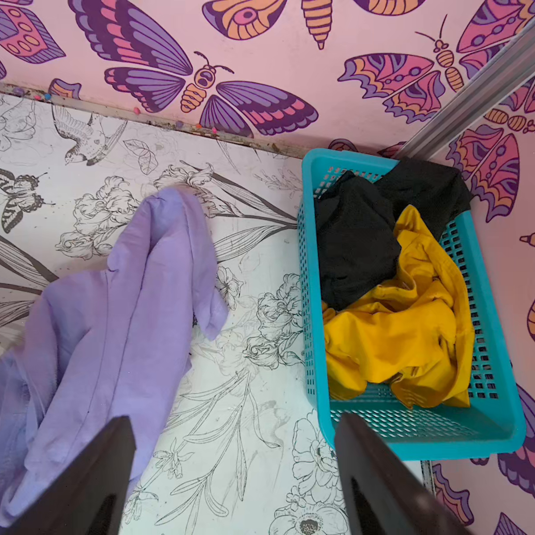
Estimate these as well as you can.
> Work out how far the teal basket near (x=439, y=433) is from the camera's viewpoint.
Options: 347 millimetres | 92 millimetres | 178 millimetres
347 millimetres
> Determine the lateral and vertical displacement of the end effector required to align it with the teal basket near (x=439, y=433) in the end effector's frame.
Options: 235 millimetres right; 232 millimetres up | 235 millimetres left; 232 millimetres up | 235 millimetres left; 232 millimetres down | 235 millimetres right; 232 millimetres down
235 millimetres right; 232 millimetres down
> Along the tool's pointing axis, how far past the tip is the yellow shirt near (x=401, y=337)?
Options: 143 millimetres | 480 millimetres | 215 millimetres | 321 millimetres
215 millimetres
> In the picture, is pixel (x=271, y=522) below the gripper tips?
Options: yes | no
yes
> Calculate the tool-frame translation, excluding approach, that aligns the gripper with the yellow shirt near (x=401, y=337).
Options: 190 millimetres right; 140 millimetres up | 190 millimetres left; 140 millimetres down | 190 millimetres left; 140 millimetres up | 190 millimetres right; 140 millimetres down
190 millimetres right; 140 millimetres down
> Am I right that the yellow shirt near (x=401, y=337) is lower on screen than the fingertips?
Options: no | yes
no
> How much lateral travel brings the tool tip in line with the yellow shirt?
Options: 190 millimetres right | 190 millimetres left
190 millimetres right
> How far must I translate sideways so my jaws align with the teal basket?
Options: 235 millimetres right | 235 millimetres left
235 millimetres right
